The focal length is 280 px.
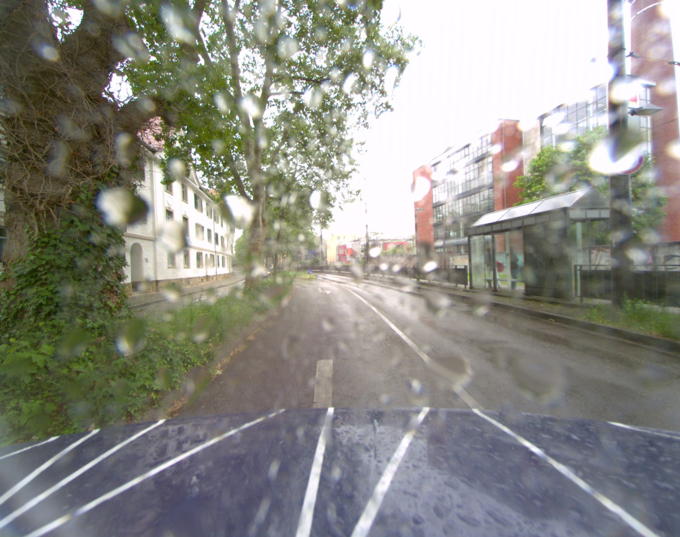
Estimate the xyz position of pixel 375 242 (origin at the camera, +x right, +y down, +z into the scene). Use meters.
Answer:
(9.39, -7.18, 77.59)

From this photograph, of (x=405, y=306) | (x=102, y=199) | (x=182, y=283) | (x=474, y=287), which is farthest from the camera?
(x=182, y=283)

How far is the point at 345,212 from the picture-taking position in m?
19.4

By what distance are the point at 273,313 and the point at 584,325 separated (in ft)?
26.4

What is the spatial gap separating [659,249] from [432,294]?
33.4 feet

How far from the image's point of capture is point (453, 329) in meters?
6.83

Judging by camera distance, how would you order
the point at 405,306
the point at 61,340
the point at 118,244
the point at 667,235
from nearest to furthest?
1. the point at 61,340
2. the point at 118,244
3. the point at 405,306
4. the point at 667,235

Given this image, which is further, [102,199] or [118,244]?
[118,244]

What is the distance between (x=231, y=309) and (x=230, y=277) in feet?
132

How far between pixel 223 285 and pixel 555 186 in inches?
1309

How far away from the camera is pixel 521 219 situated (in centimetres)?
954

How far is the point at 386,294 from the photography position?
1414 cm

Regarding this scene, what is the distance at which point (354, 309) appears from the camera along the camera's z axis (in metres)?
10.2

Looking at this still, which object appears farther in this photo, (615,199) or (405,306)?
(615,199)

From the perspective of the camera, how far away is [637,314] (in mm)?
5560

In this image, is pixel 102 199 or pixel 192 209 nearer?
pixel 102 199

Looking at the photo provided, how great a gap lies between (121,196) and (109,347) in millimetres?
1847

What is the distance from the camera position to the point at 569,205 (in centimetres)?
818

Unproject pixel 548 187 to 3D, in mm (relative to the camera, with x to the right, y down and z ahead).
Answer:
(18360, -7155, 25544)

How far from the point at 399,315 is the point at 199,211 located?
2725cm

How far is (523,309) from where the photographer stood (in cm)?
841

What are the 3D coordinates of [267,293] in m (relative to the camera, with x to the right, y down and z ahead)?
(-2.82, 0.96, 10.70)

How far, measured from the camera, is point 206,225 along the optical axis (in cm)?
3136
